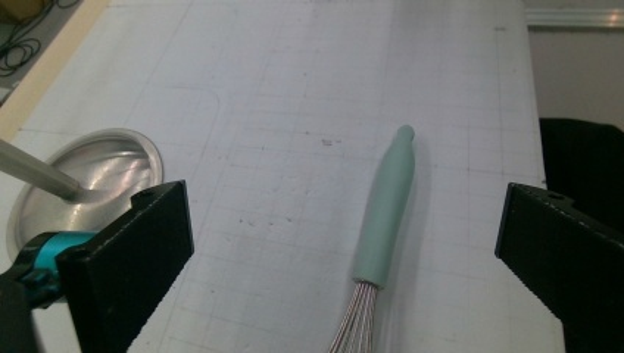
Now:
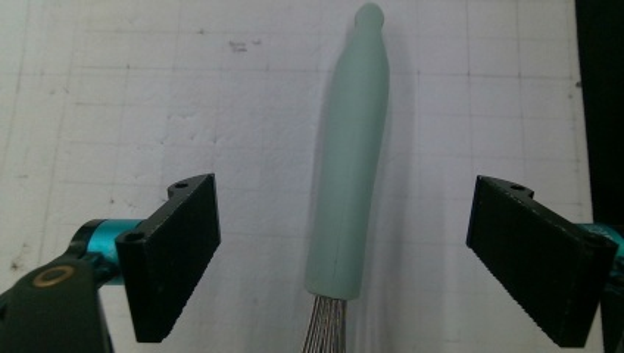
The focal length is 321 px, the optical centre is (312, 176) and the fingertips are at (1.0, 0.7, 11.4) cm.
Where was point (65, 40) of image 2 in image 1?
[232, 131]
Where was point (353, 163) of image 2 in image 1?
[388, 209]
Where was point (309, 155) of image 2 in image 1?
[362, 207]
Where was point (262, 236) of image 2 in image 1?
[328, 252]
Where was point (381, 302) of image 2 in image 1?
[401, 304]
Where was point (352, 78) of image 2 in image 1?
[391, 163]
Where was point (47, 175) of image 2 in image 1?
[208, 202]
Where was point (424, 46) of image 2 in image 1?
[440, 151]
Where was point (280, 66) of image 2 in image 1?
[350, 155]
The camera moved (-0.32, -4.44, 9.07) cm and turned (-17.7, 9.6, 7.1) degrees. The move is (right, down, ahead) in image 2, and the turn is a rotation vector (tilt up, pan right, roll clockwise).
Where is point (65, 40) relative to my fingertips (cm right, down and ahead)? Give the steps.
Match in image 1: (232, 131)
Lens distortion: small
Without the rotation = (232, 131) rotated by (17.7, -9.6, -7.1) degrees = (148, 31)
Parallax in x = 148 − 65 = 83 px
Pixels from centre = 148 − 312 = -164 px
Depth = (focal length × move right − pixels from centre × move ahead) ÷ parallax = (321 × (-0.32) − (-164) × 9.07) ÷ 83 = (-102.72 − (-1487.48)) ÷ 83 = 1384.76 ÷ 83 = 16.7 cm
Right of the camera ≈ -13.0 cm
Down from the camera ≈ -7.2 cm
From the fingertips = (right, down, depth) − fingertips = (-13.0, -7.2, 16.7) − (1.0, 0.7, 11.4) = (-14.0, -7.9, 5.3) cm
Between the fingers? no
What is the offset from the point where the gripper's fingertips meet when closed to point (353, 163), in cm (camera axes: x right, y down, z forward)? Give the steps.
Match in image 1: (388, 209)
Lens distortion: small
Without the rotation = (388, 209) rotated by (17.7, -9.6, -7.1) degrees = (331, 103)
Parallax in y = 103 − 163 = -60 px
Pixels from centre = 103 − 176 = -73 px
Depth = (focal length × move down − pixels from centre × move ahead) ÷ parallax = (321 × (-4.44) − (-73) × 9.07) ÷ (-60) = (-1425.24 − (-662.11)) ÷ (-60) = -763.13 ÷ (-60) = 12.7 cm
Right of the camera = (x − centre x) × depth ÷ focal length = (353 − 312) × 12.7 ÷ 321 = 1.6 cm
Down from the camera = (y − centre y) × depth ÷ focal length = (163 − 176) × 12.7 ÷ 321 = -0.5 cm
From the fingertips = (right, down, depth) − fingertips = (1.6, -0.5, 12.7) − (1.0, 0.7, 11.4) = (0.6, -1.2, 1.3) cm
Between the fingers? no
